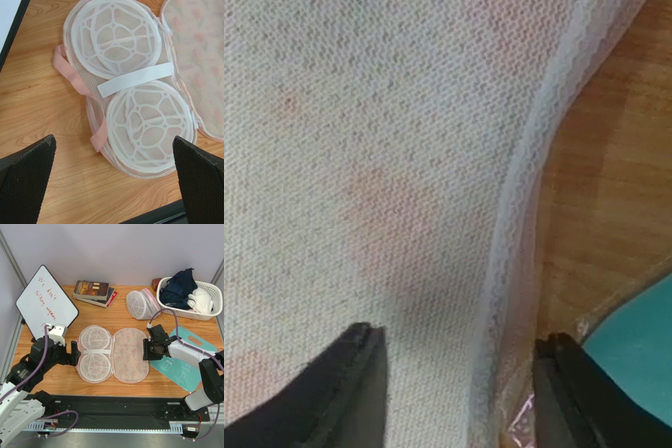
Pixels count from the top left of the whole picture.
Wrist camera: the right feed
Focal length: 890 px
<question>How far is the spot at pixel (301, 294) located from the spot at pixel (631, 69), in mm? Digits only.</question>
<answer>70</answer>
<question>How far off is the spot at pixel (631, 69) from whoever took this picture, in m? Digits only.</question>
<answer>0.130</answer>
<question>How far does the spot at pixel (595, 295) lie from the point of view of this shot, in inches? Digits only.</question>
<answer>5.8</answer>
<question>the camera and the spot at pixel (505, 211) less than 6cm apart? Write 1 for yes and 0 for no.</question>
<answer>0</answer>
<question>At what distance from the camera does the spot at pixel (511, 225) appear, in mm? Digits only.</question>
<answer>140</answer>
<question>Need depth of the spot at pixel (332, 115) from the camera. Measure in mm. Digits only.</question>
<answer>142</answer>
